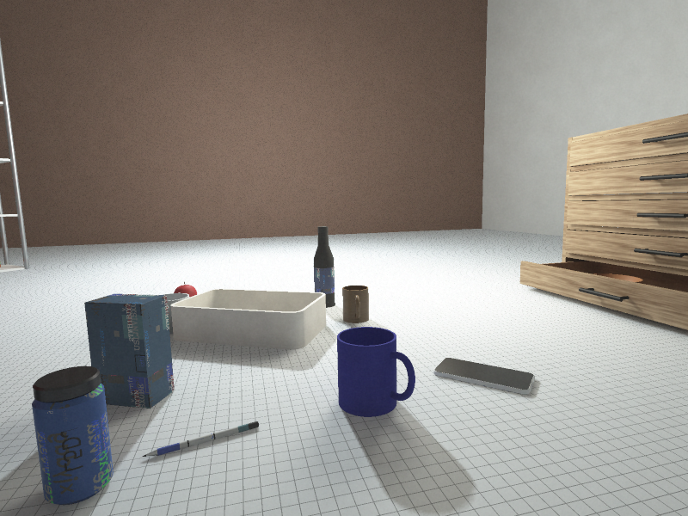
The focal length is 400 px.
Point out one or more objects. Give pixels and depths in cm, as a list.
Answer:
- phone [486,375]: 66.5 cm
- mug [355,304]: 99.1 cm
- bin [250,322]: 84.1 cm

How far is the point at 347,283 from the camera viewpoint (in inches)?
58.99

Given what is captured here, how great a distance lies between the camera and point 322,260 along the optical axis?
3.721ft

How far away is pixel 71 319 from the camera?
108.7 centimetres

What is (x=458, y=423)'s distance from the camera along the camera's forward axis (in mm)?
538

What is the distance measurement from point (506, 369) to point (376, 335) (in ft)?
0.81

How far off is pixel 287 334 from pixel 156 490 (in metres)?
0.42

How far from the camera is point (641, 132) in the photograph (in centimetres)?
109.3

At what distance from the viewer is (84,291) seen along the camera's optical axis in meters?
1.45

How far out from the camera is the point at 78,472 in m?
0.40

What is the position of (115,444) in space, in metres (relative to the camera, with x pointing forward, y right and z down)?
(0.508, -0.289, 0.236)

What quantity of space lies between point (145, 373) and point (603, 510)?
0.58m

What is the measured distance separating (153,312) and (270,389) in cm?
21.7

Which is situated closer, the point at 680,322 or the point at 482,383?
the point at 482,383

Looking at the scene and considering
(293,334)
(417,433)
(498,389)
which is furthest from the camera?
(293,334)

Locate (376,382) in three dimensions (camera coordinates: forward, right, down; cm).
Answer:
(55.4, 4.5, 17.1)

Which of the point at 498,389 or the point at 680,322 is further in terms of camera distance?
the point at 680,322

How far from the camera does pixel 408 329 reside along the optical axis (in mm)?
938
